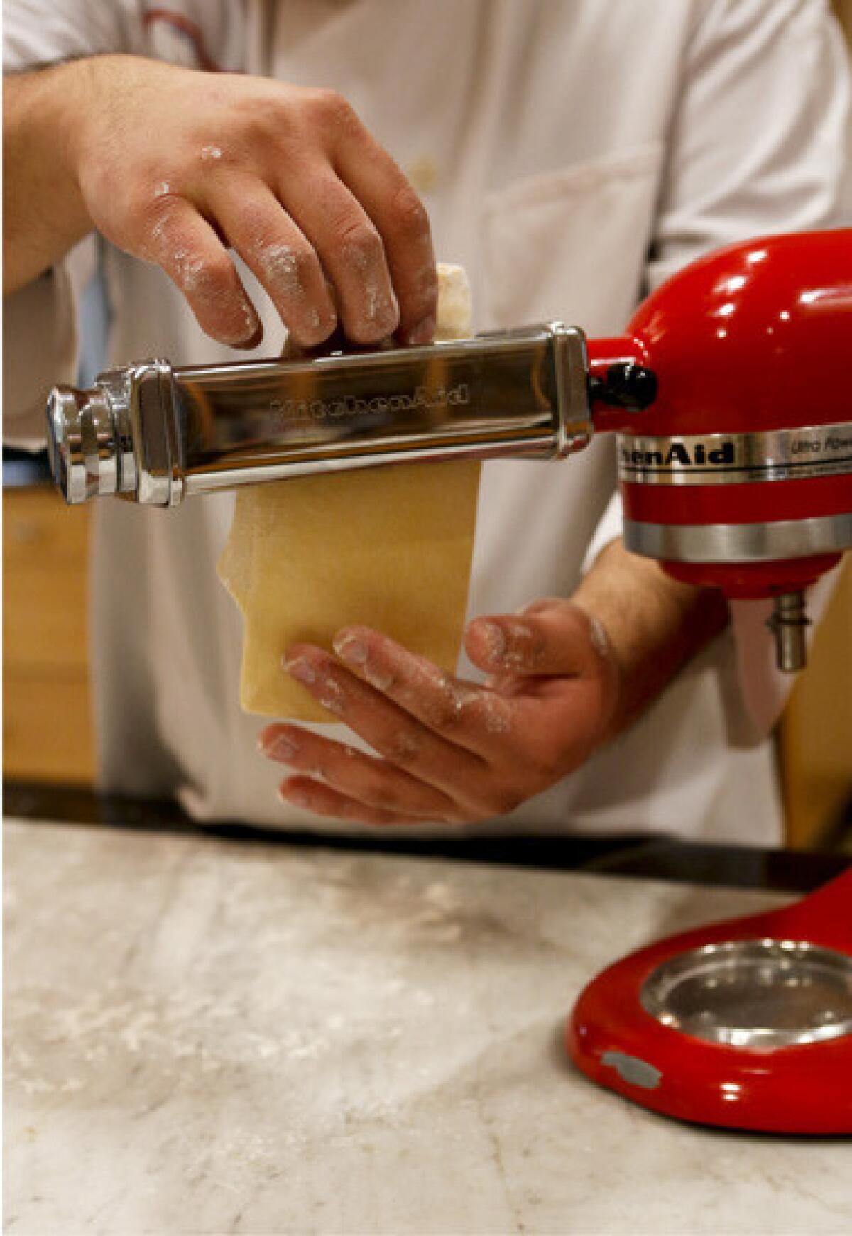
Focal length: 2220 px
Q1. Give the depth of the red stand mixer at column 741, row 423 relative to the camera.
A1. 0.907m.

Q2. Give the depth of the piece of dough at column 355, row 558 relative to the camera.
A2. 0.975m.

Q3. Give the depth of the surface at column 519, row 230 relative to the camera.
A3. 1.257m.

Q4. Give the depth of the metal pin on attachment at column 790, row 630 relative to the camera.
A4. 0.993m.

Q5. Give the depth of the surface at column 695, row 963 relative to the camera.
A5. 1.003m.

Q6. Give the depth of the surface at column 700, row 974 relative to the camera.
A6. 1.000m.

